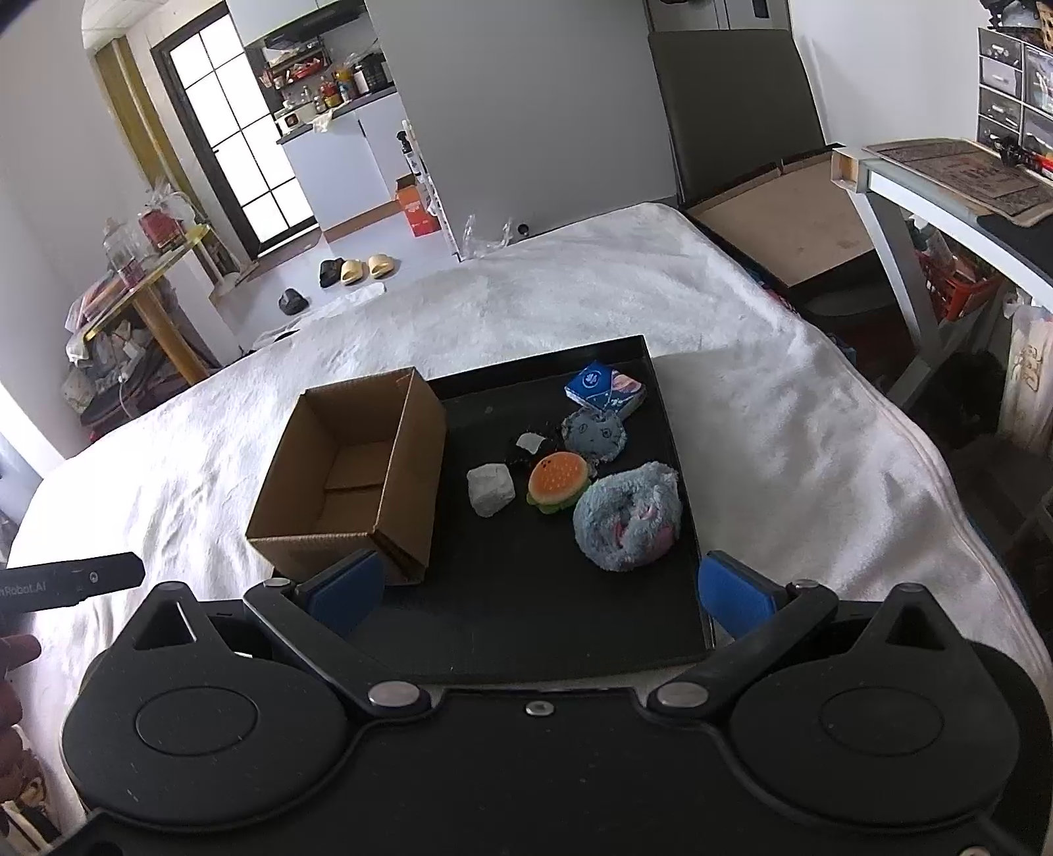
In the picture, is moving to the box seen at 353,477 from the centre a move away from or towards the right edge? away from
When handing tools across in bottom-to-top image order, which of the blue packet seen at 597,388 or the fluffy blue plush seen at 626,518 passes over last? the blue packet
